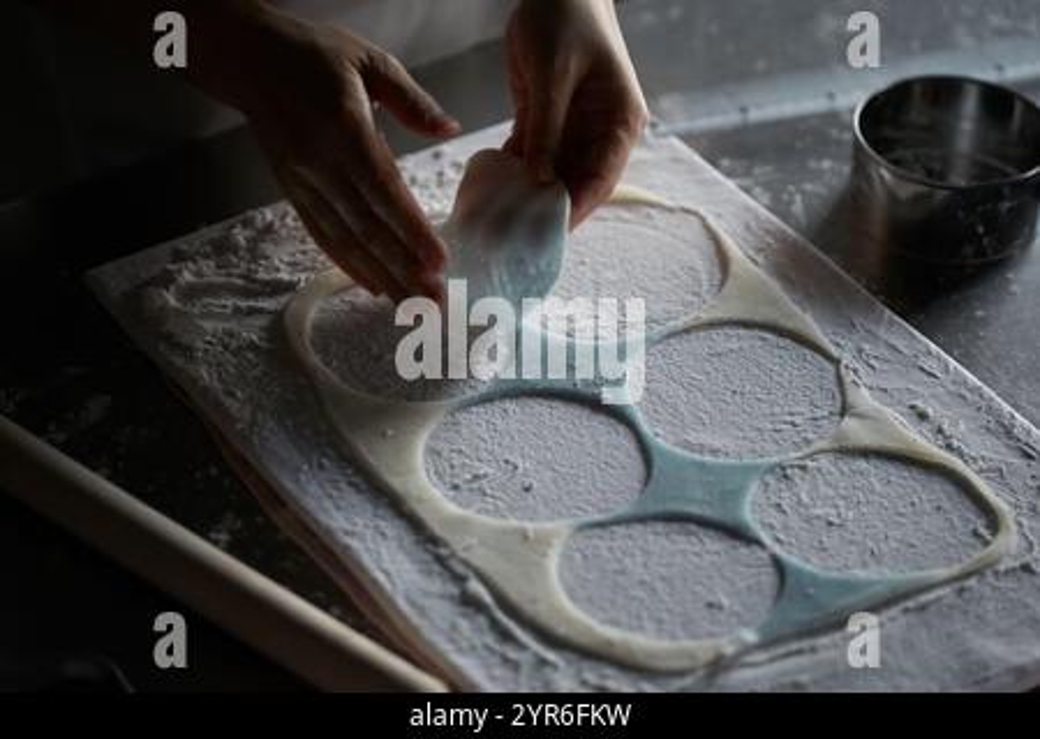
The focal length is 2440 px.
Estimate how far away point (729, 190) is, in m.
1.132
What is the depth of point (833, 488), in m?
0.969
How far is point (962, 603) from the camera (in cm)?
92.7
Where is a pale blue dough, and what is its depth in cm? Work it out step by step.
Position in the image: (669, 465)
Edges: (301, 292), (960, 576)
Span in pixels = sqrt((960 - 301)**2 + (576 - 292)**2) = 718 px
True span ~ 28.6 cm
Depth = focal length * true span / span in pixels = 2440 * 28.6 / 718 = 97.2 cm
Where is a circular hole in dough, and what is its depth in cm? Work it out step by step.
Position in the image: (870, 513)
Edges: (754, 502), (992, 527)
Span in pixels = sqrt((992 - 754)**2 + (527 - 502)**2) = 239 px
True span ~ 9.4 cm
Depth = focal length * true span / span in pixels = 2440 * 9.4 / 239 = 96.0 cm
